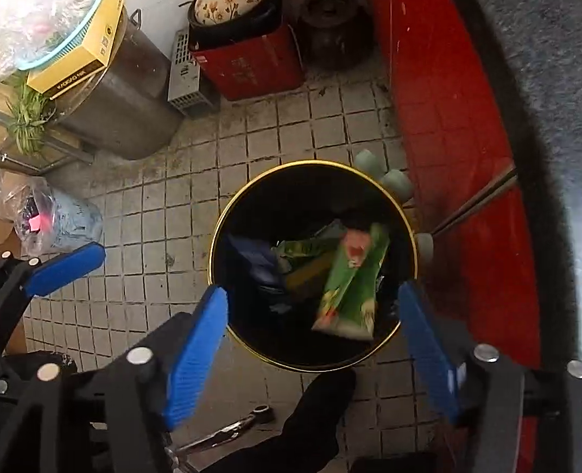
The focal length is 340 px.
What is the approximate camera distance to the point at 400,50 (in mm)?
506

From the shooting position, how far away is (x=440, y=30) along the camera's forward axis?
25.9 cm

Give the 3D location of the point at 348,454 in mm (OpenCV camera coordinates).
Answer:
(148, 626, 792)

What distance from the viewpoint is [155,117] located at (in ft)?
3.099

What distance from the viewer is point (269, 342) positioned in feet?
1.351

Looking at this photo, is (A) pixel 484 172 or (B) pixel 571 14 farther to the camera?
(A) pixel 484 172

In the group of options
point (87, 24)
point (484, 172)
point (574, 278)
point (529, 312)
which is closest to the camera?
point (574, 278)

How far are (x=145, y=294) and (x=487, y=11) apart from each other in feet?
3.652

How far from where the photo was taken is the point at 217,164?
999 millimetres

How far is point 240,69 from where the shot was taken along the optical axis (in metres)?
0.844

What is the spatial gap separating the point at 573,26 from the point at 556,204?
0.087 m

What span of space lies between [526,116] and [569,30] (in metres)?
0.056

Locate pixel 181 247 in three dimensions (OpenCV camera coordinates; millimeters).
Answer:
(-339, 37, 997)

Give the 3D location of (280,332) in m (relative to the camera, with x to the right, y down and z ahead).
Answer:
(-0.015, 0.137, 0.465)

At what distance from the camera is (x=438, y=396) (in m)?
0.073

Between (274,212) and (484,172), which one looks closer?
(484,172)

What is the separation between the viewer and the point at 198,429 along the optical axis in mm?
914

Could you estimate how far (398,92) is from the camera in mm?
640

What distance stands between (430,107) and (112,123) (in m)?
0.867

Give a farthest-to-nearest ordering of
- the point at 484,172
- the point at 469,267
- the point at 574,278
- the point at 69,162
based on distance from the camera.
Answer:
the point at 69,162 > the point at 469,267 > the point at 484,172 > the point at 574,278

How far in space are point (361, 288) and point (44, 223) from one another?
98.4 centimetres

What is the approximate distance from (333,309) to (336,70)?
0.795 meters

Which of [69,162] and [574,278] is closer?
[574,278]
